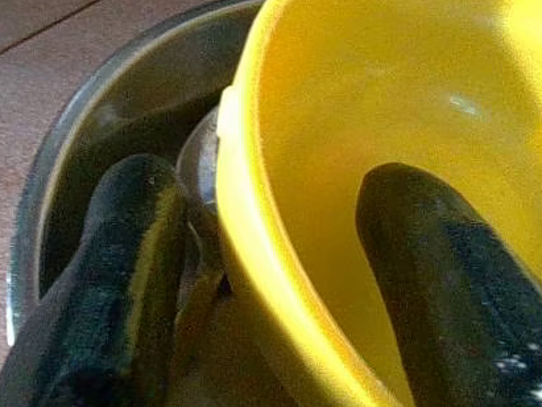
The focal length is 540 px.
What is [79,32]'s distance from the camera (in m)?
0.174

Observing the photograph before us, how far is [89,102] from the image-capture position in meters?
0.141

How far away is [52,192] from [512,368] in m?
0.110

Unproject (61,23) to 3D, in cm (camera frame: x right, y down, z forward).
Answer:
(-7.2, -6.2, 17.5)

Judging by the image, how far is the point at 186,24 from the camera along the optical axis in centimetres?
15.7

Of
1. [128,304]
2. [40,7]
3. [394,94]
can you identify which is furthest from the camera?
[40,7]

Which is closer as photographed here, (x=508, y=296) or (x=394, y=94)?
(x=508, y=296)

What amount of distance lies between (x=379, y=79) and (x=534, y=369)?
0.095 m

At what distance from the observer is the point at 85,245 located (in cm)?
7.1

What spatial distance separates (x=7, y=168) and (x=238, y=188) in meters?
0.096

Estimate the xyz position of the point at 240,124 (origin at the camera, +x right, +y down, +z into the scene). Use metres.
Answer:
(-0.004, -0.011, 0.074)

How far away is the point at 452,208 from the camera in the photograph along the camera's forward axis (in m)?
0.081

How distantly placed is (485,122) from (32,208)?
0.404 feet

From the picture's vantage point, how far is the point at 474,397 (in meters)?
0.062

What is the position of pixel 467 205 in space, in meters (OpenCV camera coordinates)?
(0.030, 0.000, 0.083)

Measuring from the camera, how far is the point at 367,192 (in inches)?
3.96

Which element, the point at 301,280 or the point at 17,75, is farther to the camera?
the point at 17,75

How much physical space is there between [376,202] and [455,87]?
0.224ft

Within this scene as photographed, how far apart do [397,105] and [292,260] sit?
9.1 centimetres

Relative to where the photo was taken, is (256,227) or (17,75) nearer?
(256,227)

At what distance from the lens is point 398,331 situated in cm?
8.0

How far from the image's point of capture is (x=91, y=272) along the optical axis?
0.065m

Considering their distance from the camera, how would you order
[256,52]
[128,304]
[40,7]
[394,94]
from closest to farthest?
[128,304] < [256,52] < [394,94] < [40,7]
